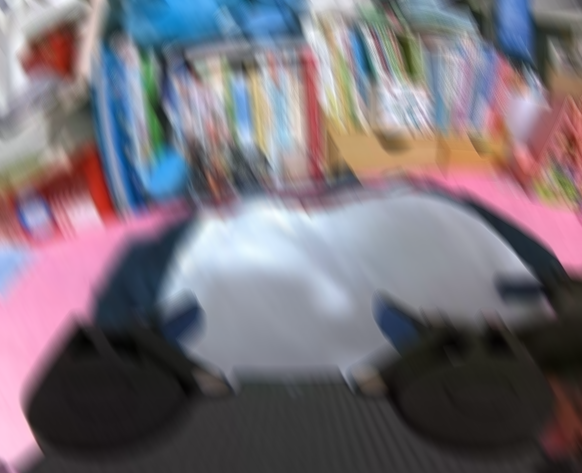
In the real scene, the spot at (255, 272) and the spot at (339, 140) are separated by two hundred ninety-one millimetres, point to point.
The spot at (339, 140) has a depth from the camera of four hundred twenty-three millimetres.
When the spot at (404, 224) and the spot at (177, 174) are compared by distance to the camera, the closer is the spot at (404, 224).
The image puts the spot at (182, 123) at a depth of three hundred eighty-three millimetres.
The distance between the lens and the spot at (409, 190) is three hundred sixteen millimetres.
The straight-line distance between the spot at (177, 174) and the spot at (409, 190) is three hundred sixteen millimetres.
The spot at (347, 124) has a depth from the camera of four hundred eighty-one millimetres.
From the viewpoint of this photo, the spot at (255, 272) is two hundred twenty-eight millimetres away.
